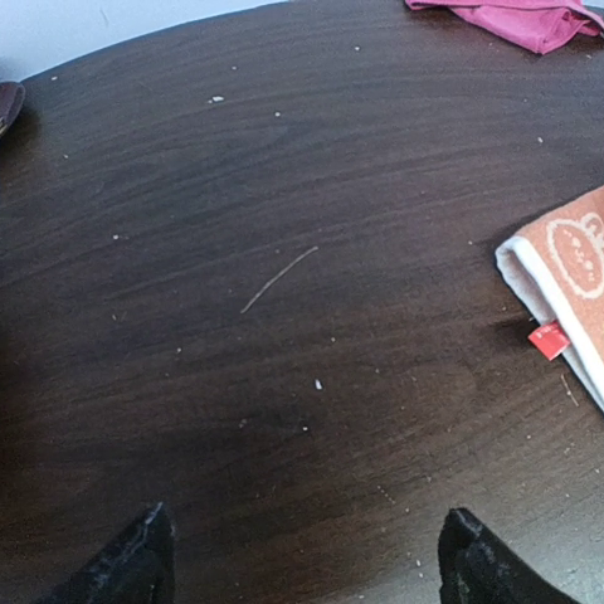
finger alignment to the orange towel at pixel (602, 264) (centimeters): right by 17.5 / up by 2.9
the orange towel along-axis distance ahead of gripper (centimeters): 13.9
